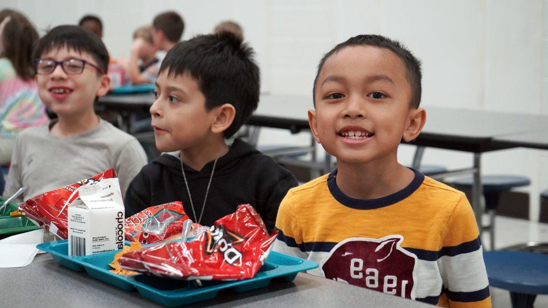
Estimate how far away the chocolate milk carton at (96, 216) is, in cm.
112.1
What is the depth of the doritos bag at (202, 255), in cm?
95.5
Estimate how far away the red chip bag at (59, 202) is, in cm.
124.0
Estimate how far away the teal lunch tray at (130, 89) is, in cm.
513.3
